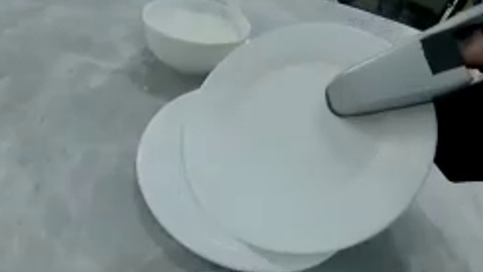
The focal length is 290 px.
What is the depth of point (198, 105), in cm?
18.2
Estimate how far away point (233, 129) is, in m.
0.175
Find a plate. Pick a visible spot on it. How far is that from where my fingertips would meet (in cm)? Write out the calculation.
Where the fingertips would meet: pixel (248, 264), depth ≈ 11.0 cm
Plate: pixel (292, 178), depth ≈ 16.0 cm
Forward = object depth - fingertip depth = 16.0 - 11.0 = 5.0 cm
Right of the fingertips ≈ 2.8 cm
Down from the fingertips ≈ -2.5 cm
Total distance = √(forward² + right² + down²) = √(5.0² + 2.8² + (-2.5)²) = 6.3 cm
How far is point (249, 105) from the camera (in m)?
0.177
